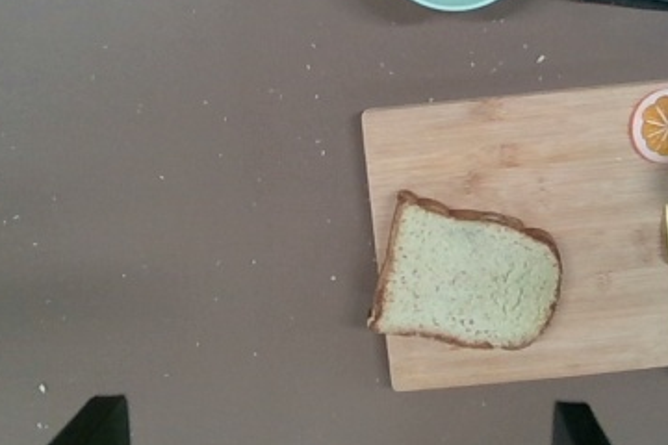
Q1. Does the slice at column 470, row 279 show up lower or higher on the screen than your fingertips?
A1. higher

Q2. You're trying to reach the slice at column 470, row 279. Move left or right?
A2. right

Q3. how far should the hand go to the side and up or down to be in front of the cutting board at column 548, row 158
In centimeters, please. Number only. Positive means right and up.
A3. 13.5, 1.2

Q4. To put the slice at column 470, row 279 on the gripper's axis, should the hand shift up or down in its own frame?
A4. down

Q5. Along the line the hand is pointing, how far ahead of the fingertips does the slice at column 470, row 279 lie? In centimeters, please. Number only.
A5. 39.0

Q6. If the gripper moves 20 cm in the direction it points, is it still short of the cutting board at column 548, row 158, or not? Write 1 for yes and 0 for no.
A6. 1

